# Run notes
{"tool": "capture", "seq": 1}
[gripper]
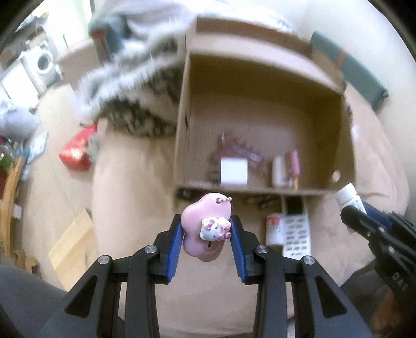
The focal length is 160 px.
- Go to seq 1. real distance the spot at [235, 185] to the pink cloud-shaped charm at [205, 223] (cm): 16.4
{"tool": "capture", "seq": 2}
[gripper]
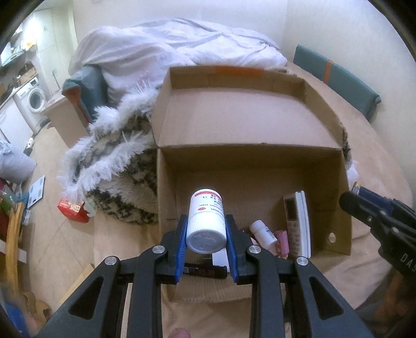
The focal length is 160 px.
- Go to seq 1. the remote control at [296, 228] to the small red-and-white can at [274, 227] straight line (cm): 3.8
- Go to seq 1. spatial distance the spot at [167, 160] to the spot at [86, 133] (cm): 86.3
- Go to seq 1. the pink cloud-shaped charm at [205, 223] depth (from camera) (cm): 9.7
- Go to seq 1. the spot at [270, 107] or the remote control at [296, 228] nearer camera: remote control at [296, 228]
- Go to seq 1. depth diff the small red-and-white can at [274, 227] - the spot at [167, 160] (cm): -5.5
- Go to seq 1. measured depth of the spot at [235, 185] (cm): 25.3
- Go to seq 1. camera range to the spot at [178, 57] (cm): 23.2
